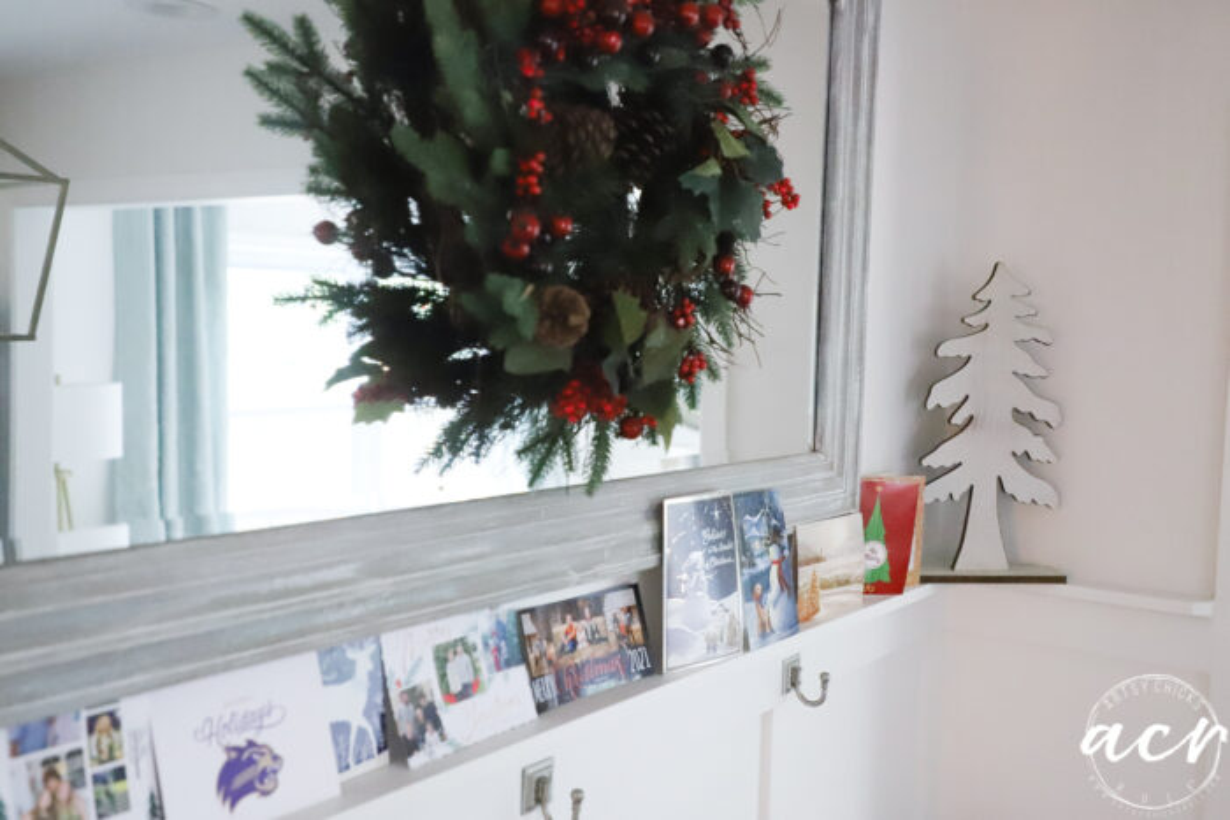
[request] Depth to the pine cone at 642,141, please. (Unit: m)
[reply] About 1.41 m
[request] I need the width of the pine cone at 642,141. (Unit: m)
[reply] About 0.05 m
[request] Identify the one closer to the camera: the photo greeting card at 700,582 or the red christmas card at 891,532.
[reply] The photo greeting card
[request] How long is the card with blue background at 766,568 at its longest point? (Unit: m)
[reply] About 0.17 m
[request] Need to know how long the photo greeting card at 700,582 is before moving on. (Unit: m)
[reply] About 0.18 m
